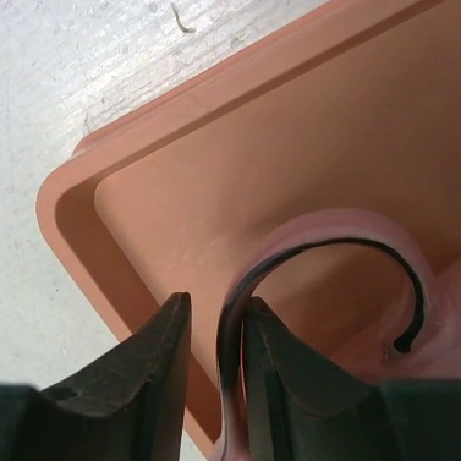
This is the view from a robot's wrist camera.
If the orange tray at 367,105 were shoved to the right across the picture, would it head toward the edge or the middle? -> The edge.
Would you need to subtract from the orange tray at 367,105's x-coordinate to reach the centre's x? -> Yes.
